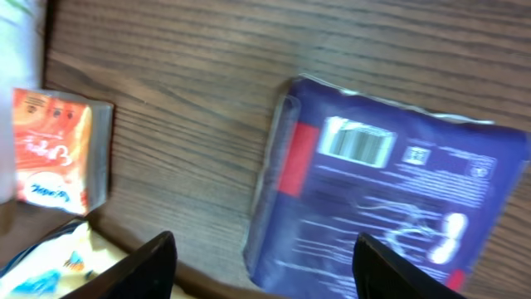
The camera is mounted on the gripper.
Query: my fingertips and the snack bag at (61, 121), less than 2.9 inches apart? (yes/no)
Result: No.
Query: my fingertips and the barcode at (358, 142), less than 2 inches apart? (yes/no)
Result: No.
